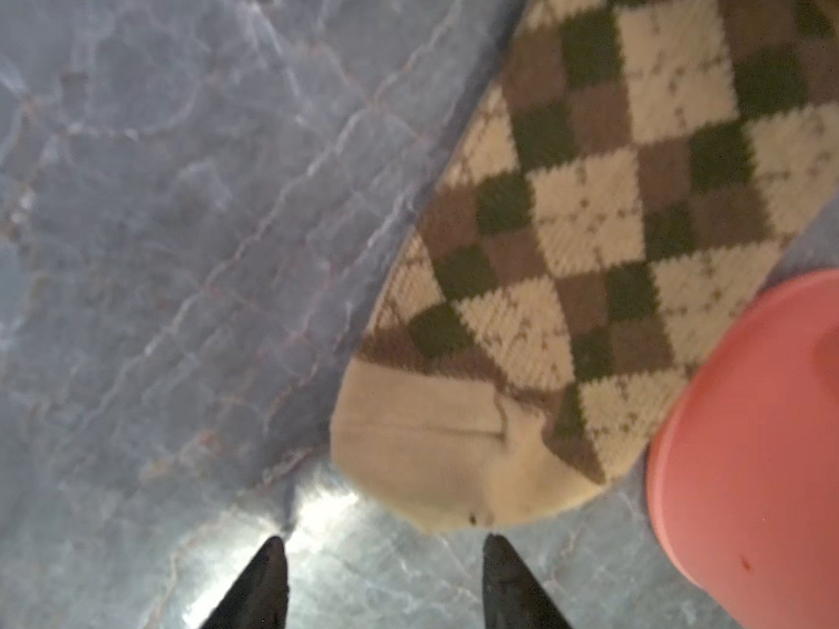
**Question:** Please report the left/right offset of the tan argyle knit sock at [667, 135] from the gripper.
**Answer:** right by 2.3 in

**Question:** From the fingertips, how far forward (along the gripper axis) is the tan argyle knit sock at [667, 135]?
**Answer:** 1.3 in

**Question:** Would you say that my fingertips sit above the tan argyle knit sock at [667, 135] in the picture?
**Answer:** no

